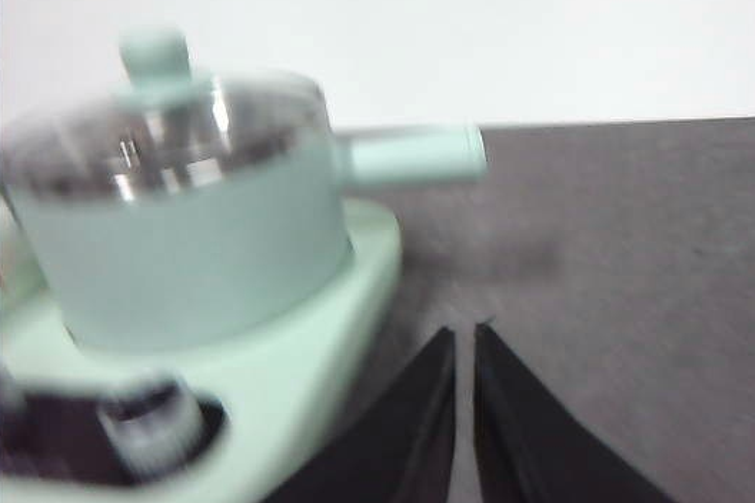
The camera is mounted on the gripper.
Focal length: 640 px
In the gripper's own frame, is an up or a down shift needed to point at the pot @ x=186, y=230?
down
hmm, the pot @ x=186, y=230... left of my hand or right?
left
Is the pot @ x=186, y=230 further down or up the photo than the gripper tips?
up
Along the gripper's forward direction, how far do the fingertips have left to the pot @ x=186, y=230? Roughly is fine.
16 centimeters
